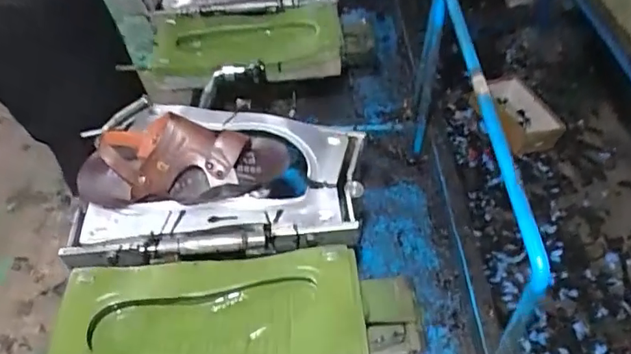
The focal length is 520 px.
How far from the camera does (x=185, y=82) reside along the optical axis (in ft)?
3.30

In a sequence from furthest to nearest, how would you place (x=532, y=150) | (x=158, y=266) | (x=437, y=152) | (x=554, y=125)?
(x=554, y=125) > (x=532, y=150) > (x=437, y=152) > (x=158, y=266)

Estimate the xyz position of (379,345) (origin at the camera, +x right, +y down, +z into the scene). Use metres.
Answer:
(0.077, 0.202, 0.619)

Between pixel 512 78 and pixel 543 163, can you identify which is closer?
pixel 543 163

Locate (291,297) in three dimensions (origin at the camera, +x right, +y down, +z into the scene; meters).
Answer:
(-0.030, 0.153, 0.654)

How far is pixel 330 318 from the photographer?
1.994ft

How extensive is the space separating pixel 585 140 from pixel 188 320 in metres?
1.91

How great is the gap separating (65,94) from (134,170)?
19.44 inches

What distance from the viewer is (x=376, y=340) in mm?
619

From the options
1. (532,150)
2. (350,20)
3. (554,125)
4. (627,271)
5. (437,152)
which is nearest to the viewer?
(437,152)

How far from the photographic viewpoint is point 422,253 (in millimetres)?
904

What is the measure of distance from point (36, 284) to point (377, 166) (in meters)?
1.28

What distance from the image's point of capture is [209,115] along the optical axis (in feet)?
2.85

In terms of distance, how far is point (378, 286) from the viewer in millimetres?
664

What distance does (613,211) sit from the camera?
1837mm

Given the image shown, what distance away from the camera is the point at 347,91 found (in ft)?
3.81

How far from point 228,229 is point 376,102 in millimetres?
566

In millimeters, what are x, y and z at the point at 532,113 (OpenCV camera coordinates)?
(896, -264, 2129)

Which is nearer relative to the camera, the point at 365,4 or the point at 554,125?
the point at 365,4

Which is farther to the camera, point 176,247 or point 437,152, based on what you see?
point 437,152

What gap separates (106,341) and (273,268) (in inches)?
9.01

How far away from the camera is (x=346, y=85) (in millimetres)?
1147

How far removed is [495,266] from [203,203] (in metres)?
1.22
